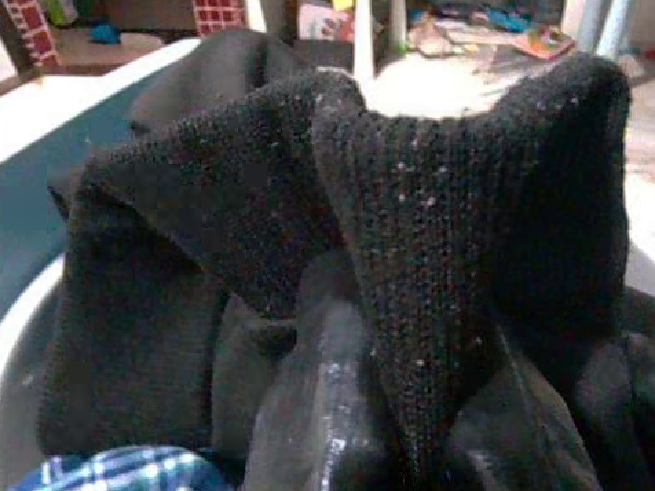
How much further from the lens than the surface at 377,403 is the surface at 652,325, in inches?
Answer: approximately 5.8 inches
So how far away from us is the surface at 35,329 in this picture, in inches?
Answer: approximately 10.7 inches
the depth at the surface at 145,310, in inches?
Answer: approximately 6.0 inches
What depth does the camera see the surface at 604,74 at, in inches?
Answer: approximately 3.1 inches
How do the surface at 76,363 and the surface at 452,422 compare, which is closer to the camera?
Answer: the surface at 452,422
